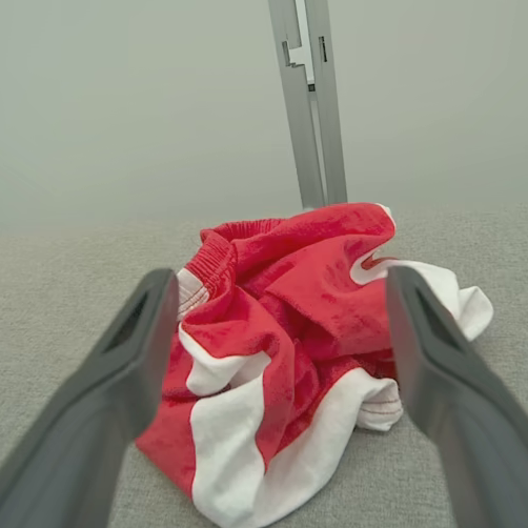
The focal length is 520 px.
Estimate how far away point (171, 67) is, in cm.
81.7
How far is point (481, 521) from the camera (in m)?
0.064
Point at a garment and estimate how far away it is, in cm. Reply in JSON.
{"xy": [279, 348], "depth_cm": 22.9}
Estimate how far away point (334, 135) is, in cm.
79.8
